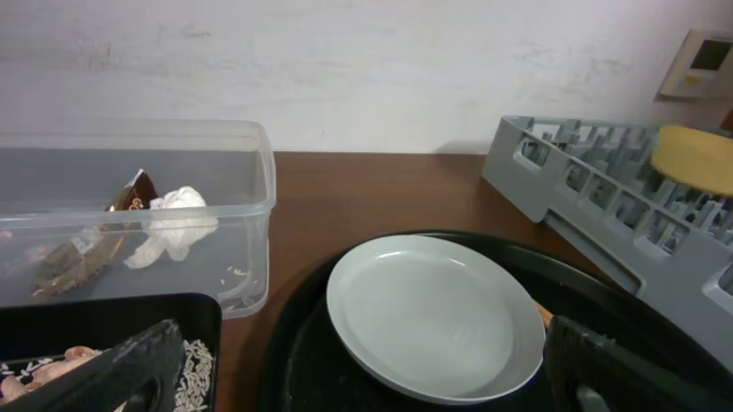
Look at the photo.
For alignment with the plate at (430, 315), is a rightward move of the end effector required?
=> Yes.
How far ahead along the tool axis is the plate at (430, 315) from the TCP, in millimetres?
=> 191 mm.
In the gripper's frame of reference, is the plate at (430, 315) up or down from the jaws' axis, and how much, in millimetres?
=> Down 167 mm.
